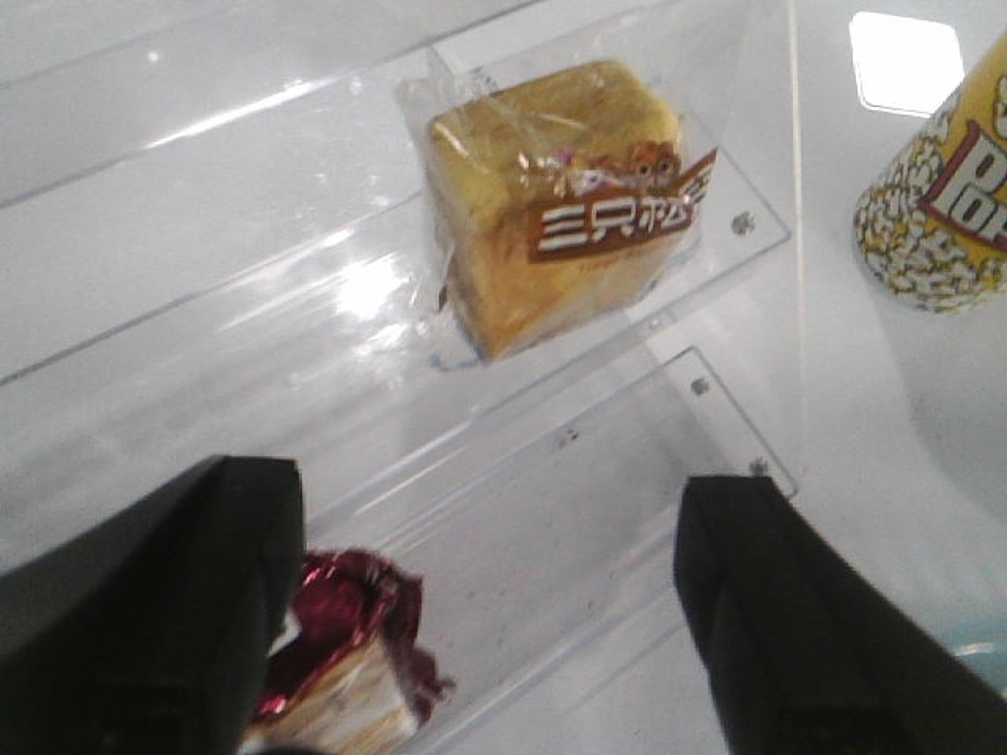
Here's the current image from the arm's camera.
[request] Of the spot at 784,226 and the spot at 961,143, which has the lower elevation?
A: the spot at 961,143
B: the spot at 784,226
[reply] B: the spot at 784,226
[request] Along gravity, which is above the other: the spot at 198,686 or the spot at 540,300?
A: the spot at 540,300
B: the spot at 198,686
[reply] B: the spot at 198,686
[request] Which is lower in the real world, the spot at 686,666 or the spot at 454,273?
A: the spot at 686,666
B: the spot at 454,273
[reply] A: the spot at 686,666
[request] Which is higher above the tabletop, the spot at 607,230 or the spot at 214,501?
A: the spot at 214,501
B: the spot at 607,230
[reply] A: the spot at 214,501
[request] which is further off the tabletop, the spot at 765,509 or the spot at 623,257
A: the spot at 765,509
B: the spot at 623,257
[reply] A: the spot at 765,509
